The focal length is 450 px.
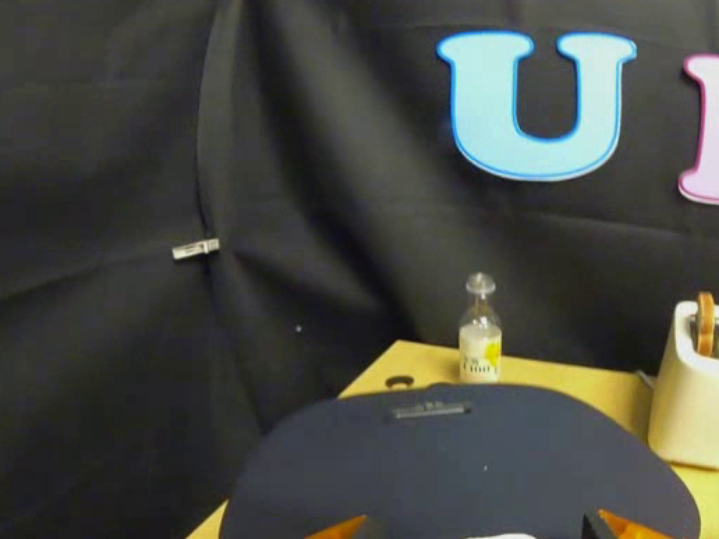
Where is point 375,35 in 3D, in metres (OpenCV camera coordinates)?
(-0.005, -0.527, 0.774)

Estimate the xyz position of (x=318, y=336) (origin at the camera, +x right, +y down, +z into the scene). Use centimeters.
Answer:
(-9.0, 15.7, 93.6)

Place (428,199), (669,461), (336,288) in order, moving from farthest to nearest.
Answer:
1. (336,288)
2. (428,199)
3. (669,461)

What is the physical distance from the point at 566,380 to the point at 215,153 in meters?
0.842

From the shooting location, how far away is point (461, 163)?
2.490 feet

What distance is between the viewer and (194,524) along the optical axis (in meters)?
0.790

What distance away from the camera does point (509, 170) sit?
711 mm

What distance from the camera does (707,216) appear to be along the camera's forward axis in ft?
1.827

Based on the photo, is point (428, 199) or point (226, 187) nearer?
point (428, 199)

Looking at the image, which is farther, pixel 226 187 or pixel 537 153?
pixel 226 187

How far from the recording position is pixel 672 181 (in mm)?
579

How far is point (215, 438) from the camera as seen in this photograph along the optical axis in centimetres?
89.2

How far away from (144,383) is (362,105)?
711 mm

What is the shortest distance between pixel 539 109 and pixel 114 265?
31.12 inches

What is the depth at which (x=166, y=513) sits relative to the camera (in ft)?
2.426

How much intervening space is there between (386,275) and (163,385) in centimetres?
50.7

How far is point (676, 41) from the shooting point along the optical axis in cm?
51.2

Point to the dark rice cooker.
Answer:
(453, 493)
